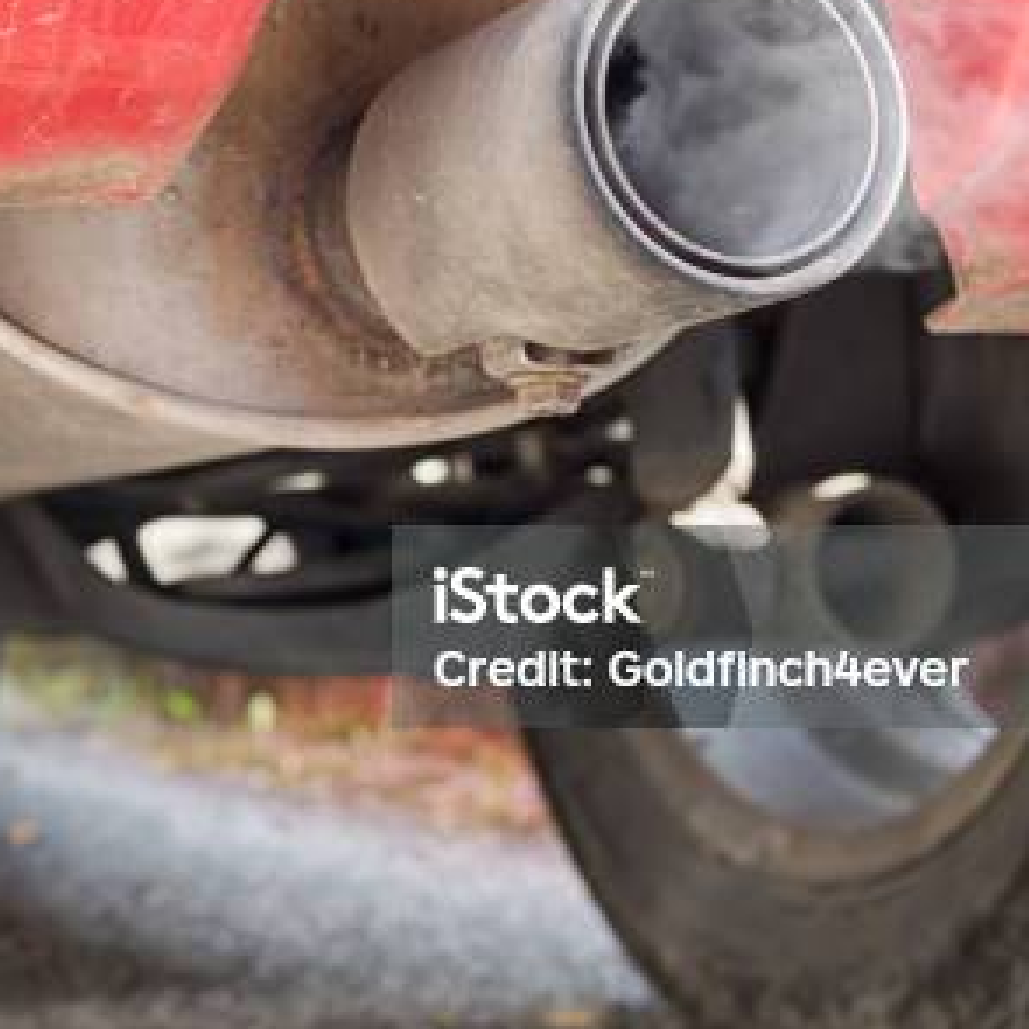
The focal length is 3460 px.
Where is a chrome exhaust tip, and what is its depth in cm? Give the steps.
Pixel: (635, 155)
Edges: (355, 260), (887, 50)
Span in the image = √((887 - 355)² + (260 - 50)²) = 572 px
Physical span ≈ 10.5 cm
Distance = focal length × physical span / span in the image = 3460 × 10.5 / 572 = 63.5 cm
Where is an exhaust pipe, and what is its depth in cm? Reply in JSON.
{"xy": [278, 250], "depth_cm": 72.9}
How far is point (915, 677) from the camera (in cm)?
104.7
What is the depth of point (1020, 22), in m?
0.686
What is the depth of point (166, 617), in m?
1.048
